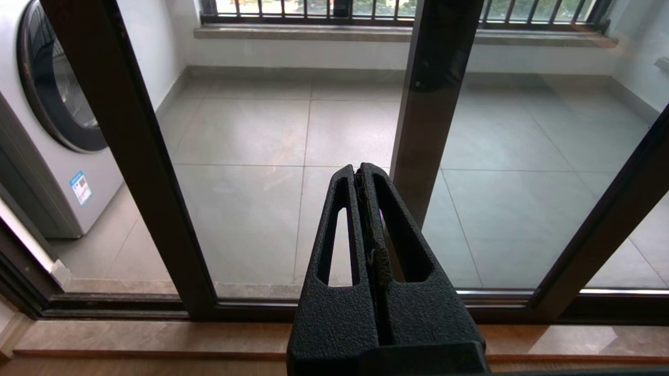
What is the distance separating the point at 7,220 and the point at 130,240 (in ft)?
1.232

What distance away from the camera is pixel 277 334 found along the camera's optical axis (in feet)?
3.283

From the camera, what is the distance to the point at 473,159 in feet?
2.186

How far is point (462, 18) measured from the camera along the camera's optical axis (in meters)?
0.491

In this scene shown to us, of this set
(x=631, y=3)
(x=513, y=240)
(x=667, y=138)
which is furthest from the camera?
(x=513, y=240)

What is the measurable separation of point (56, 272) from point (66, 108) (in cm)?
49.5

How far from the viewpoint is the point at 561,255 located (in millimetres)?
865

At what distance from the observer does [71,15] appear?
0.458 m

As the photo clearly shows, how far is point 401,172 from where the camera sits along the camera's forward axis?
2.261 feet

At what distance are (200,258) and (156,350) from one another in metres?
0.345

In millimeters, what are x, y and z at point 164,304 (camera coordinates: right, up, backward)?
(-501, -341, -1042)

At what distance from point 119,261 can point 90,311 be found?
19.8 centimetres

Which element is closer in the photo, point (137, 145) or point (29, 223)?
point (137, 145)

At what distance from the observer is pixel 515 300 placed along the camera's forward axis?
1.012 m

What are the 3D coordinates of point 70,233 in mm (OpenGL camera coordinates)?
(-896, -153, -1189)

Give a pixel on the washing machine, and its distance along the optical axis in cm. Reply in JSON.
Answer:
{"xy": [54, 96], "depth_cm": 100.4}

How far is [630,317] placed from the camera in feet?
3.639

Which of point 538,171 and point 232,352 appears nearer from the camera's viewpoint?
point 538,171
